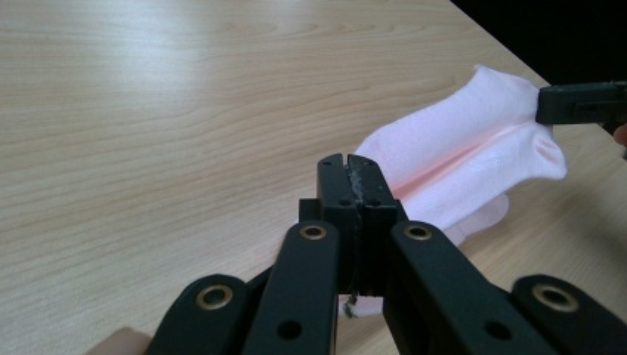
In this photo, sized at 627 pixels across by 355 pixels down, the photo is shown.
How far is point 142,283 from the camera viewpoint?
0.136 metres

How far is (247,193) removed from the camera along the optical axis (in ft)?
0.592

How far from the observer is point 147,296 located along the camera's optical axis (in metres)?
0.134

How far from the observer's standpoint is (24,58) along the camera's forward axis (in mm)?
185

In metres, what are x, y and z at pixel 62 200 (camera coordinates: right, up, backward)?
(-0.115, -0.010, -0.146)

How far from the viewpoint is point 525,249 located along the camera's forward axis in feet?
0.749

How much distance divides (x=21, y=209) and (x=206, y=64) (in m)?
0.145

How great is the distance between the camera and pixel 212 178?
0.586 ft

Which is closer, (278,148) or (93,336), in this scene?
(93,336)

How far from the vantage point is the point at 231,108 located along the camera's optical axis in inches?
8.48

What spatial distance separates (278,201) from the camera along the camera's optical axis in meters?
0.184

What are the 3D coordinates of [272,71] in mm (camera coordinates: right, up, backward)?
(-32, 84, -255)

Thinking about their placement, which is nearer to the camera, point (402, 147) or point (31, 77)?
point (402, 147)

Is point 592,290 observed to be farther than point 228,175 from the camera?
Yes

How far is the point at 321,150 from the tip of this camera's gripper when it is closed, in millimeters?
110

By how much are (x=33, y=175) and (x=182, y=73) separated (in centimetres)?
10.9

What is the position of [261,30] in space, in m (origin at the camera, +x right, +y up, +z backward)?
(-0.047, 0.131, -0.285)

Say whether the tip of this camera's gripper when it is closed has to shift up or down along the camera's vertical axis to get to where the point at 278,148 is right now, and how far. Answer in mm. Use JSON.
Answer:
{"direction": "up", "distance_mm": 26}

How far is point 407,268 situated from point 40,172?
171mm

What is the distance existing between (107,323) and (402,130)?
0.491 ft

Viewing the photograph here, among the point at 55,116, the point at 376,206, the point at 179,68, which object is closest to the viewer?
the point at 376,206

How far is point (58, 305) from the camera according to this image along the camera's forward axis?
0.123 metres

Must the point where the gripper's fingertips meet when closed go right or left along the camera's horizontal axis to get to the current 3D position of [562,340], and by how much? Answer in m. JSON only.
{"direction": "right", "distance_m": 0.028}

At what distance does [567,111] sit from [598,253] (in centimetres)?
12.6

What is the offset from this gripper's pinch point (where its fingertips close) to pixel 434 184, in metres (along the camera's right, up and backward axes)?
(0.048, 0.004, -0.041)

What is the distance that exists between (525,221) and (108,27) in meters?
0.340

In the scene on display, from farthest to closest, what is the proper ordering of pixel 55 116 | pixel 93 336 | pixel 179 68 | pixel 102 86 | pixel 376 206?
pixel 179 68 → pixel 102 86 → pixel 55 116 → pixel 93 336 → pixel 376 206
